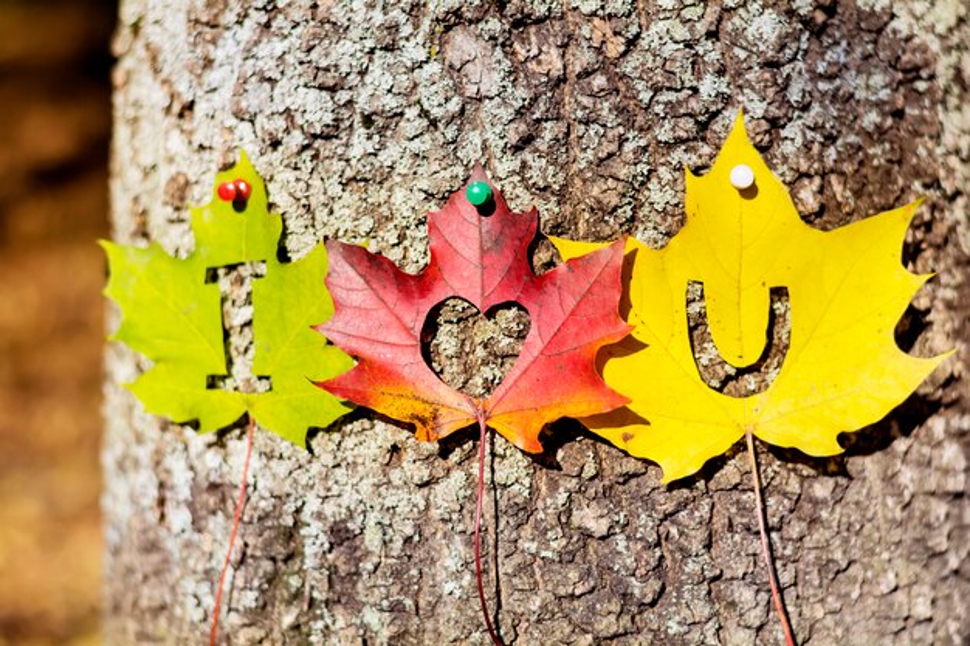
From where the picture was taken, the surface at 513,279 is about 27.9 centimeters away.
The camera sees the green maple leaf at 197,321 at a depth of 29.9 centimeters.
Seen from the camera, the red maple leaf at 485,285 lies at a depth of 28.0 centimeters.
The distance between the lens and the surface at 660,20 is 28.6 centimeters.
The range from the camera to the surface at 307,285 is 28.8 centimeters.
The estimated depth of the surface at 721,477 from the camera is 28.5 centimeters.
